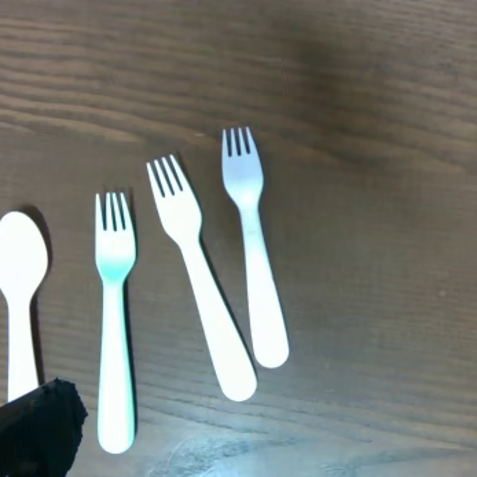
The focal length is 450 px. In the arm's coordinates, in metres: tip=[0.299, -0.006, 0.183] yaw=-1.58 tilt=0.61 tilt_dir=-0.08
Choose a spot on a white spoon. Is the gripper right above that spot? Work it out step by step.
White spoon: pixel (21, 263)
Spot straight below the gripper: (269, 345)
Offset right in the picture ≈ -0.159 m
Offset up in the picture ≈ 0.050 m
Picture right, in the arm's axes = (cos(yaw), sin(yaw)) = (cos(-1.58), sin(-1.58)) = (-0.009, -1.000)
Picture up, in the arm's axes = (-sin(yaw), cos(yaw)) = (1.000, -0.009)
Move = offset right · picture right + offset up · picture up = -0.159 · (-0.009, -1.000) + 0.050 · (1.000, -0.009) = (0.051, 0.159) m
Target = tip + move = (0.299, -0.006) + (0.051, 0.159) = (0.350, 0.153) m
Length of the move = √(0.051² + 0.159²) = 0.167 m
Lined up (within 0.02 m)? 0.167 ≥ 0.02, so no
